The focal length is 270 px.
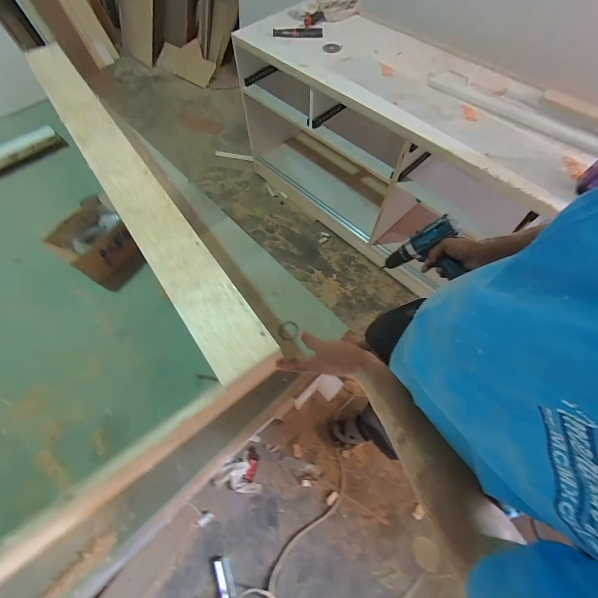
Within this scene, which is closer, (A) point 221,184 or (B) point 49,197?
(B) point 49,197

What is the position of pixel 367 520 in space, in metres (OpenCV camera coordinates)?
(0.279, 0.903, 1.109)

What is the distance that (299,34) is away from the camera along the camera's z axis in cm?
125.6

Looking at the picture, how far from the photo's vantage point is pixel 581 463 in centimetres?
15.5

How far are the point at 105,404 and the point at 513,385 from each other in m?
0.632

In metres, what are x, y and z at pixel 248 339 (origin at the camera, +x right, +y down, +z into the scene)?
(-0.080, 0.064, 0.431)

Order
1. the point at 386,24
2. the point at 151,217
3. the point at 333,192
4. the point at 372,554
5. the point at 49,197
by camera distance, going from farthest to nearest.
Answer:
the point at 333,192 → the point at 386,24 → the point at 372,554 → the point at 49,197 → the point at 151,217

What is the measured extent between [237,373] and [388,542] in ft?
3.829

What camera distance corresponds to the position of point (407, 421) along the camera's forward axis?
342 mm

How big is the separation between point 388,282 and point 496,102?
0.873 metres

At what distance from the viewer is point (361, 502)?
1138mm

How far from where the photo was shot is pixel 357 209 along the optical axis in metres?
1.703

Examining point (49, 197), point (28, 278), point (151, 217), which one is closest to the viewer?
point (151, 217)

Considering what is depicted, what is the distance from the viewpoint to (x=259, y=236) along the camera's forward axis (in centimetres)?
175.3

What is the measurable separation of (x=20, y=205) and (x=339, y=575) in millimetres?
1667

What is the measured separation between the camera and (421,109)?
1007 mm

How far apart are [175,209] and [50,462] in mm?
505

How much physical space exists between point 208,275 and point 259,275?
150 millimetres

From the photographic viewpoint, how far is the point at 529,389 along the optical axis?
0.189 m

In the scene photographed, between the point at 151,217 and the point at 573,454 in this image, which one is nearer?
the point at 573,454

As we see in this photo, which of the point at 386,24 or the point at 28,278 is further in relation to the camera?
the point at 386,24

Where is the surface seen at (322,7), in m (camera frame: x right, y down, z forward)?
(0.112, -1.419, 1.322)

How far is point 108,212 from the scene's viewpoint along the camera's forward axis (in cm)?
60.8
